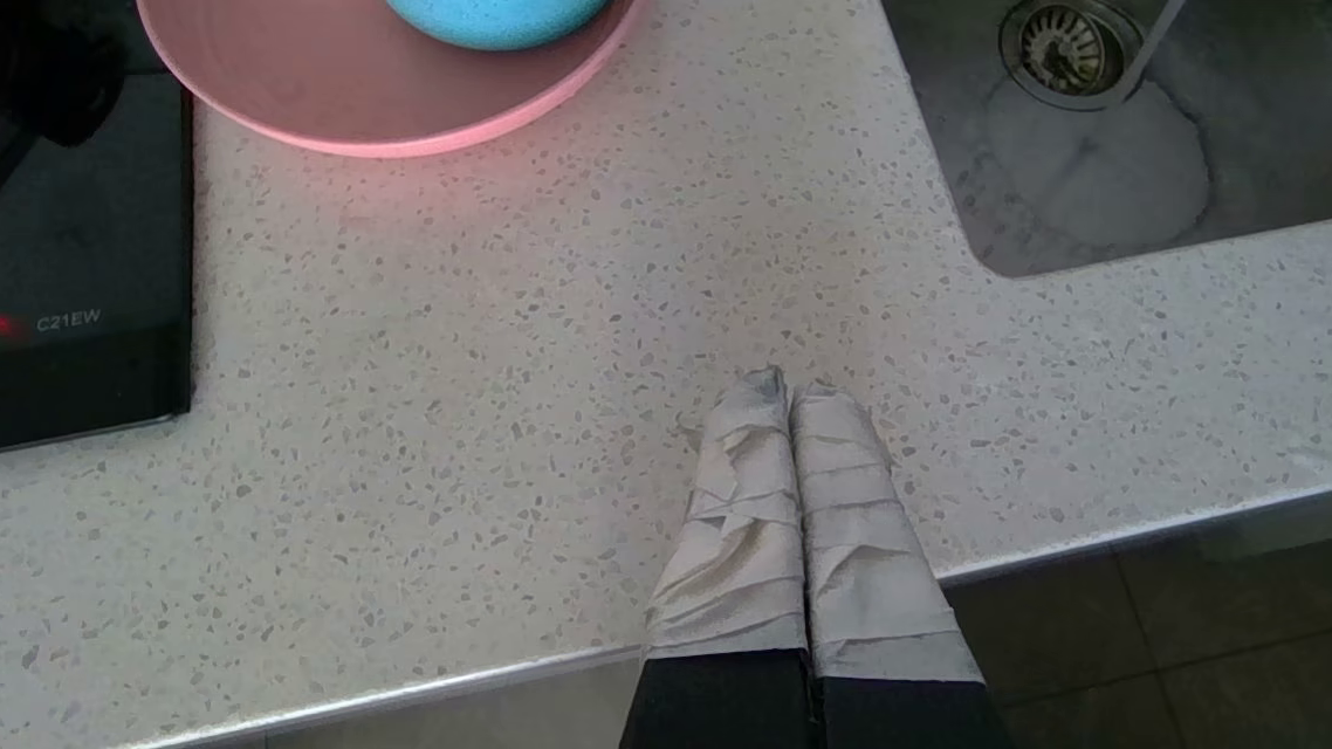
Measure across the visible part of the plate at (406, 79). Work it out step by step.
Actual span ≈ 14.7 cm
Endpoints: (179, 79), (589, 79)
Span in the image = 589 - 179 = 410 px
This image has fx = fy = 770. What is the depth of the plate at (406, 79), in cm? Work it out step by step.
Distance = focal length * actual span / span in the image = 770 * 14.7 / 410 = 27.6 cm
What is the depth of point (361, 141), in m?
0.267
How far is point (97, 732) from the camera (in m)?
0.241
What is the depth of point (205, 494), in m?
0.263
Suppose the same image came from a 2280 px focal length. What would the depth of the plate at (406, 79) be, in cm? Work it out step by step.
Distance = focal length * actual span / span in the image = 2280 * 14.7 / 410 = 81.7 cm
